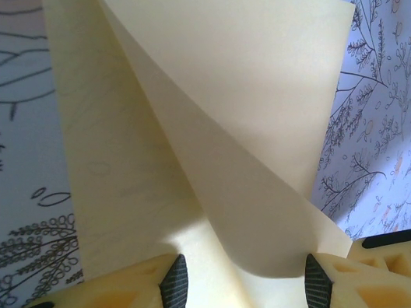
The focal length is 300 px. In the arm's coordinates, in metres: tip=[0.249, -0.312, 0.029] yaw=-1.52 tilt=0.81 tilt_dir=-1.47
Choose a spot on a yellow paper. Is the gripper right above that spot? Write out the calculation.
Yellow paper: pixel (222, 125)
Spot straight below the gripper: (226, 253)
Error right in the picture: about 0.005 m
Error up in the picture: about 0.042 m
Picture right, in the arm's axes = (cos(yaw), sin(yaw)) = (cos(-1.52), sin(-1.52)) = (0.051, -0.999)
Picture up, in the arm's axes = (-sin(yaw), cos(yaw)) = (0.999, 0.051)
Move = error right * picture right + error up * picture up = 0.005 * (0.051, -0.999) + 0.042 * (0.999, 0.051) = (0.042, -0.003) m
Target = tip + move = (0.249, -0.312) + (0.042, -0.003) = (0.291, -0.315) m
Distance to move = sqrt(0.042^2 + (-0.003)^2) = 0.042 m
Lined up (within 0.02 m)? 0.042 >= 0.02, so no
